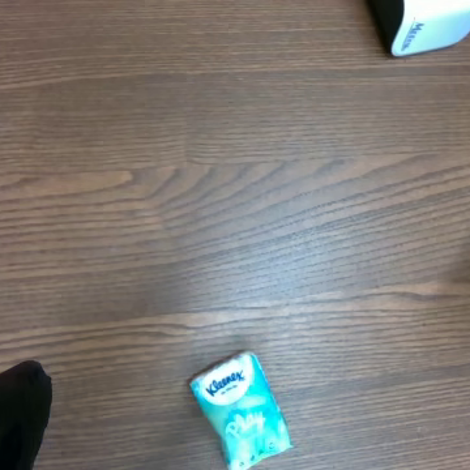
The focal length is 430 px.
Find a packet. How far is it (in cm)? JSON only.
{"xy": [231, 389], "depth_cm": 30.3}
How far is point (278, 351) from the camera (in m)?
0.344
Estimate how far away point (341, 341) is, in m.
0.353
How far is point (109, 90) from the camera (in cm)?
36.7
